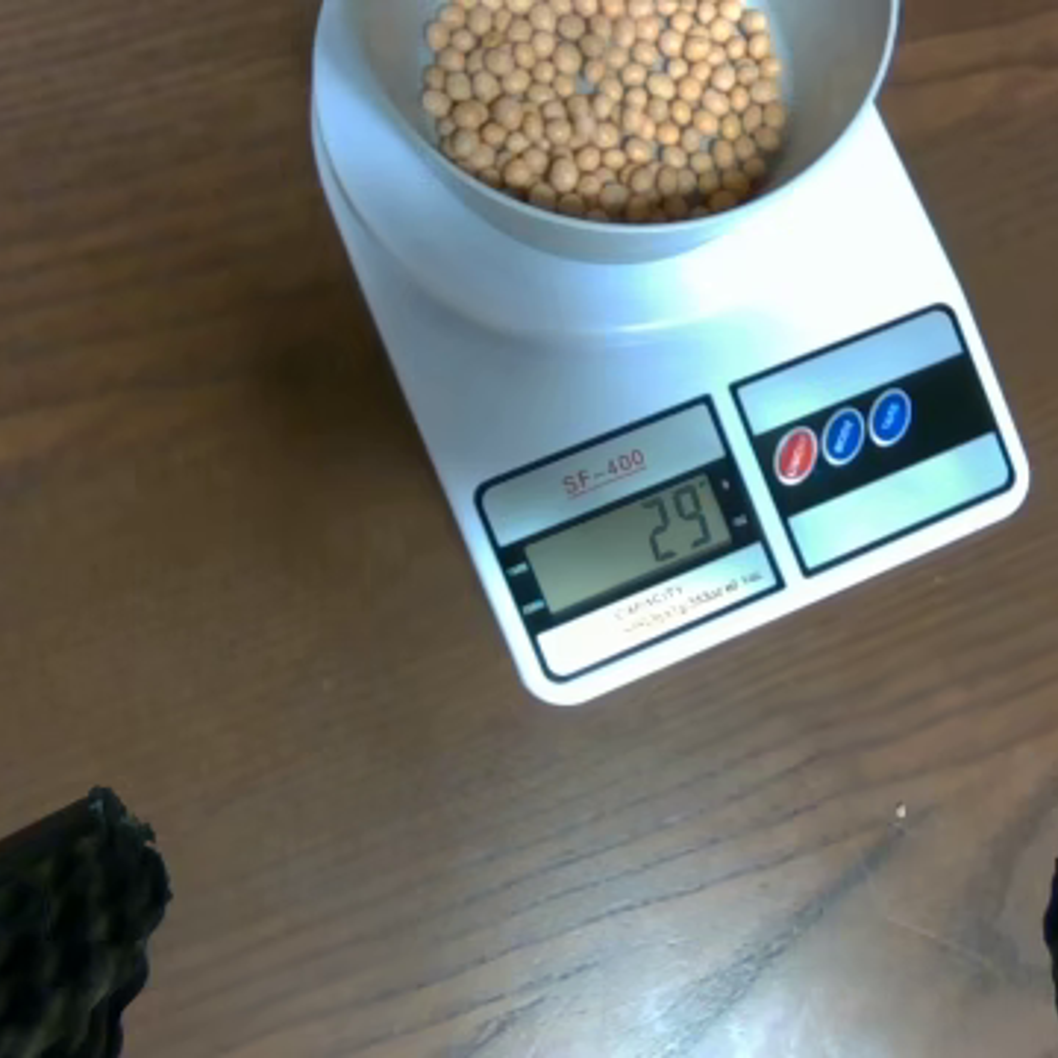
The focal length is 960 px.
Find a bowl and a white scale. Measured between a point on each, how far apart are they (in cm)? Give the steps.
Bowl: pixel (844, 54), depth ≈ 22.0 cm
White scale: pixel (700, 471), depth ≈ 25.3 cm
Offset across the image ≈ 10.0 cm
Depth offset = 25.3 − 22.0 = 3.3 cm
Distance = √(offset across the image² + depth offset²) = √(10.0² + 3.3²) = 10.5 cm
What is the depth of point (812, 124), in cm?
22.7
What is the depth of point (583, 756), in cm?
25.9
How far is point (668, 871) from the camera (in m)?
0.257
